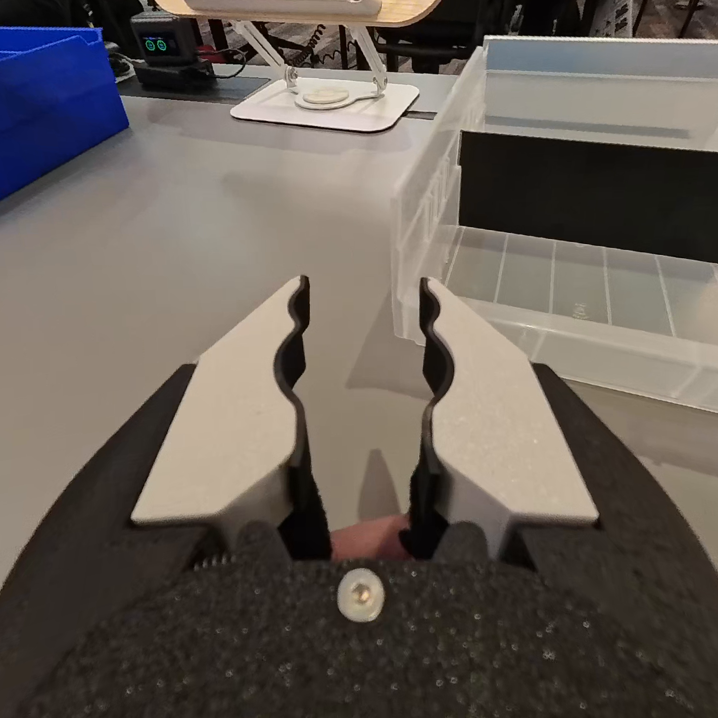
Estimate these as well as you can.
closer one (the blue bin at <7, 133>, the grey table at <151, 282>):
The grey table.
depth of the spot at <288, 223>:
34 cm.
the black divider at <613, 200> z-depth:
26 cm.
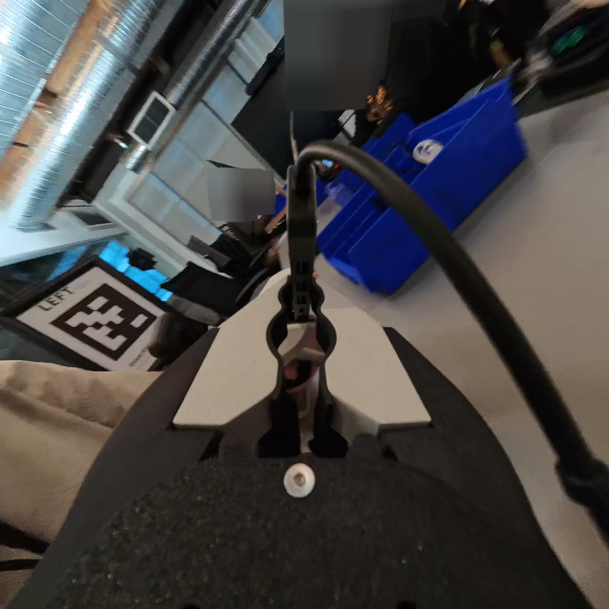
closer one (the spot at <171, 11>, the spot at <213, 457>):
The spot at <213, 457>.
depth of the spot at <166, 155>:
457 cm.
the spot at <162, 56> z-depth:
358 cm.
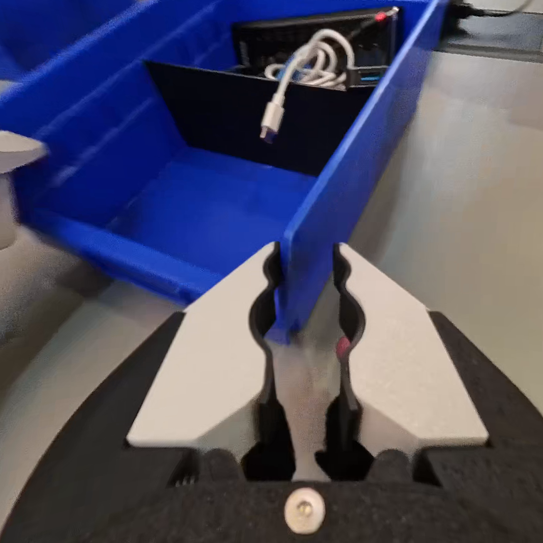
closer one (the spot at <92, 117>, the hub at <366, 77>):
The hub at <366, 77>.
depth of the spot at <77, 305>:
26 cm.
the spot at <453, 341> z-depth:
8 cm.
